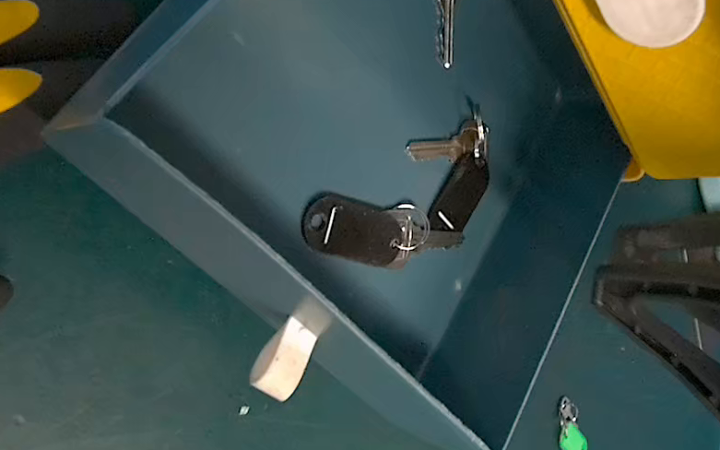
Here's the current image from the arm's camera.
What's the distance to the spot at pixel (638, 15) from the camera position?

Roughly 7.6 in.

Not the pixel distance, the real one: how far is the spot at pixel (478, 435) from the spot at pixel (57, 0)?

Roughly 8.2 in.

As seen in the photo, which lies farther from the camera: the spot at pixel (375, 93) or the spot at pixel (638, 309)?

The spot at pixel (375, 93).

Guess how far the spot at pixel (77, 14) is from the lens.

Roughly 8.7 in.

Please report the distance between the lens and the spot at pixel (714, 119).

Roughly 8.5 in.

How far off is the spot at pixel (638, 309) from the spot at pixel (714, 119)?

Roughly 3.3 in.

